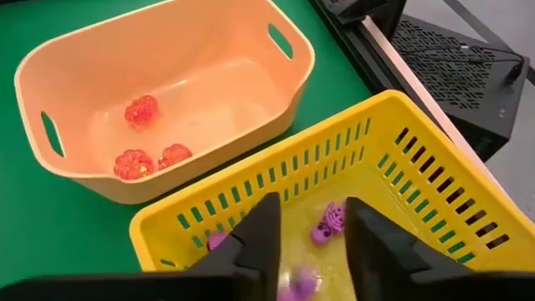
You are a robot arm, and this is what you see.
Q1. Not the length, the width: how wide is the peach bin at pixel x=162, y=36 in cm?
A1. approx. 15.5 centimetres

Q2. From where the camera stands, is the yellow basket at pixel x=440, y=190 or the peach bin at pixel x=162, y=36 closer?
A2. the yellow basket

